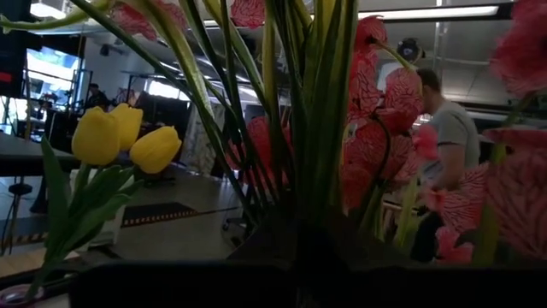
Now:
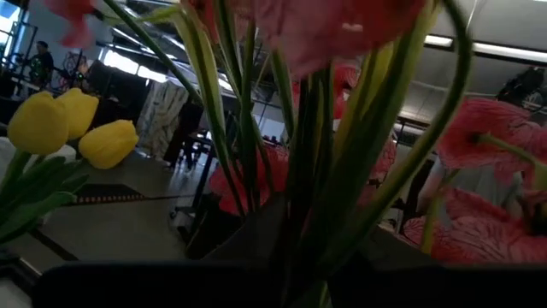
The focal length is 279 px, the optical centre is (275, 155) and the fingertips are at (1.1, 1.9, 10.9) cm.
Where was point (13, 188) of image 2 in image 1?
[79, 199]
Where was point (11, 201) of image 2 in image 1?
[78, 211]
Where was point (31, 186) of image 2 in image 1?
[93, 197]
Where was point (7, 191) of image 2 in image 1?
[75, 202]
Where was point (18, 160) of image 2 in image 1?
[83, 173]
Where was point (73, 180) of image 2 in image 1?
[129, 186]
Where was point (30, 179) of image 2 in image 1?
[92, 188]
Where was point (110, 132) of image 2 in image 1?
[155, 138]
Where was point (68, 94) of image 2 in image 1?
[117, 109]
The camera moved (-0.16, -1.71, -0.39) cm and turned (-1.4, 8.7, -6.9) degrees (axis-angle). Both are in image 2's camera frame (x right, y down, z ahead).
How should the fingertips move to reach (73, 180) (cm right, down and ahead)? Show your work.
Match in image 1: (129, 186)
Lens distortion: small
With the camera's turn undone = (129, 186) rotated by (1.4, -8.7, 6.9) degrees = (68, 160)
Parallax in y = 160 - 180 = -20 px
Pixels from centre = 160 - 155 = 5 px
Depth = (focal length * move down - pixels from centre * move ahead) / parallax = (279 * (-1.71) - 5 * (-0.39)) / (-20) = (-477.09 - (-1.95)) / (-20) = -475.14 / (-20) = 23.8 cm
Right of the camera: about -17.5 cm
Down from the camera: about 2.1 cm
From the fingertips = (right, down, depth) - fingertips = (-17.5, 2.1, 23.8) - (1.1, 1.9, 10.9) = (-18.6, 0.2, 12.9) cm
Between the fingers? no
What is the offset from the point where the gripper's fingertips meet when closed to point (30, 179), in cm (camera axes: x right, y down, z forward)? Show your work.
Match in image 1: (92, 188)
Lens distortion: small
With the camera's turn undone = (92, 188) rotated by (1.4, -8.7, 6.9) degrees = (22, 157)
Parallax in y = 157 - 179 = -22 px
Pixels from centre = 157 - 155 = 2 px
Depth = (focal length * move down - pixels from centre * move ahead) / parallax = (279 * (-1.71) - 2 * (-0.39)) / (-22) = (-477.09 - (-0.78)) / (-22) = -476.31 / (-22) = 21.7 cm
Right of the camera: about -19.4 cm
Down from the camera: about 1.9 cm
From the fingertips = (right, down, depth) - fingertips = (-19.4, 1.9, 21.7) - (1.1, 1.9, 10.9) = (-20.5, 0.0, 10.8) cm
Between the fingers? no
